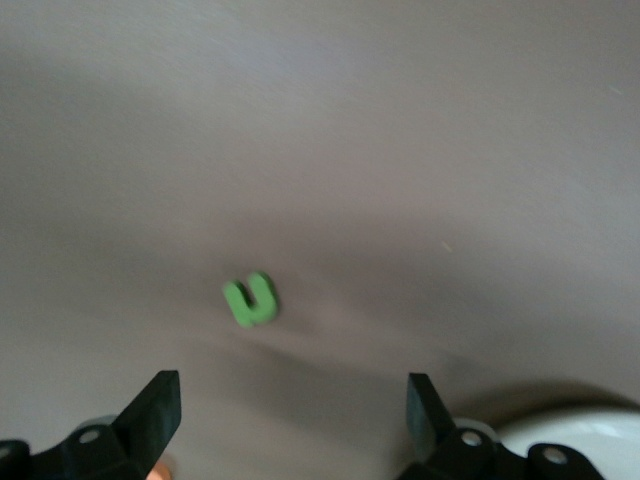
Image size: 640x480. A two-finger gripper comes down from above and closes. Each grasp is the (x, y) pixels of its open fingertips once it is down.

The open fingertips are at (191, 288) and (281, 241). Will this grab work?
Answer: No

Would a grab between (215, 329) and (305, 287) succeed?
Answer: Yes

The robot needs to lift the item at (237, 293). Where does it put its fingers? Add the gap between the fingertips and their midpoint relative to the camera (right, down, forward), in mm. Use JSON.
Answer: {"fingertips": [[215, 312], [292, 281]], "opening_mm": 46, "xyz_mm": [-37, 30, 206]}

